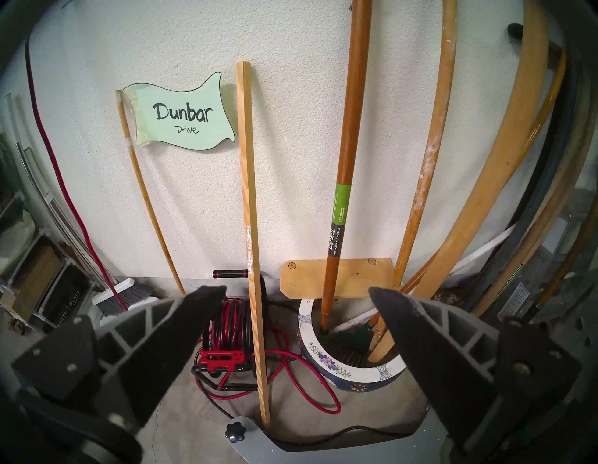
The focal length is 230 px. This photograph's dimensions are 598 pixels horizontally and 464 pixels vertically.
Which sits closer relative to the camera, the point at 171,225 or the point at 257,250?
the point at 257,250

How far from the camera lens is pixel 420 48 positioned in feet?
1.172

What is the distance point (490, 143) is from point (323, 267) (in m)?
0.588

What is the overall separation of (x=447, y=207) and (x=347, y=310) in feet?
1.547

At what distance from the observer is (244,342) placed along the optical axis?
661 mm

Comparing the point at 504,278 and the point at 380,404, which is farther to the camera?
the point at 380,404

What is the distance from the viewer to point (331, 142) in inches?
19.50

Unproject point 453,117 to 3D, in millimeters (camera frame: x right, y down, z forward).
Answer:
(342, -255, 445)

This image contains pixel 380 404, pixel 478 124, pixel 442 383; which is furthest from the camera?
pixel 380 404

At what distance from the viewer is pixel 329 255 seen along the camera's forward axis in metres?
0.544

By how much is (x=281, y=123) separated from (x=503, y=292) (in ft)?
3.162

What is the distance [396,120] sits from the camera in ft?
1.502

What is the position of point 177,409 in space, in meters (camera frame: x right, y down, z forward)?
(-0.453, 0.661, 0.723)

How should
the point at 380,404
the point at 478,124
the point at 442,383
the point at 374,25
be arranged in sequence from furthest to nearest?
the point at 380,404 → the point at 478,124 → the point at 374,25 → the point at 442,383

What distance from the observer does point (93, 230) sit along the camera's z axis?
2.278 feet

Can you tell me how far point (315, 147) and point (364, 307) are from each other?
57.2cm

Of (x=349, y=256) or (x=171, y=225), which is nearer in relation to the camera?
(x=171, y=225)

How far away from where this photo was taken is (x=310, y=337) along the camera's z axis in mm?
615

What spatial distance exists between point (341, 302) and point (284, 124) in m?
0.615

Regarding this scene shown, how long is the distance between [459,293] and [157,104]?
1.081 metres

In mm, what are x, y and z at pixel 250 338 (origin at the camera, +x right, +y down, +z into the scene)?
(-142, 321, 665)

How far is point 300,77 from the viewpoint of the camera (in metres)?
0.403

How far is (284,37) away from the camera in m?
0.357
